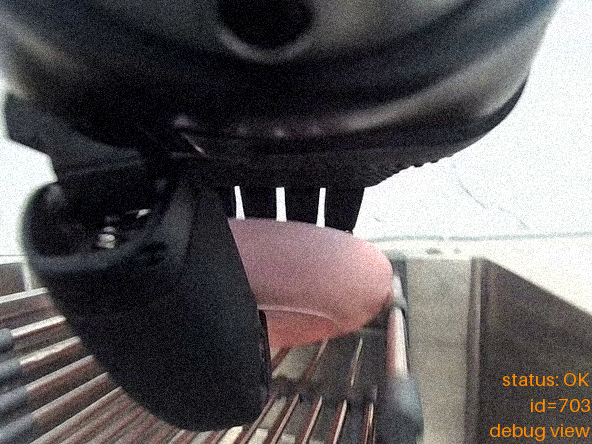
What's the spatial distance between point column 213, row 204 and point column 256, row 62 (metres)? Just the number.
0.032
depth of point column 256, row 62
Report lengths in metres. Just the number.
0.043
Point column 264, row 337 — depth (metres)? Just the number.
0.095
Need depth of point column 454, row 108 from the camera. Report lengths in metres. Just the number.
0.050
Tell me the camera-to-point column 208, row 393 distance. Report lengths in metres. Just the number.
0.069
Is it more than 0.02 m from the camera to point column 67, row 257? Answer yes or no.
Yes.
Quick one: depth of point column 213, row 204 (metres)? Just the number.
0.065
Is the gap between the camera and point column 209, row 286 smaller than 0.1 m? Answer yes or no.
Yes.
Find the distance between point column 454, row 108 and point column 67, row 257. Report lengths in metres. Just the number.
0.072
